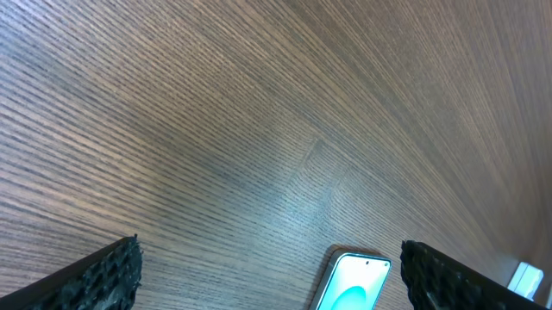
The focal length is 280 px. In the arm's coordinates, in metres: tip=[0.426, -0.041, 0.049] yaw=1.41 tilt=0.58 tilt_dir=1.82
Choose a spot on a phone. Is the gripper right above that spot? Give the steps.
Phone: at (354, 282)
Spot straight below the gripper: (212, 194)
Error right in the picture ≈ 0.108 m
Error up in the picture ≈ -0.093 m
Picture right, in the arm's axes = (cos(yaw), sin(yaw)) = (cos(1.41), sin(1.41)) = (0.160, 0.987)
Picture up, in the arm's axes = (-sin(yaw), cos(yaw)) = (-0.987, 0.160)
Move = error right × picture right + error up × picture up = 0.108 × (0.160, 0.987) + (-0.093) × (-0.987, 0.160) = (0.109, 0.092) m
Goal = tip + move = (0.426, -0.041) + (0.109, 0.092) = (0.535, 0.051) m
Distance to move = √(0.109² + 0.092²) = 0.143 m
Lined up (within 0.02 m)? 0.143 ≥ 0.02, so no
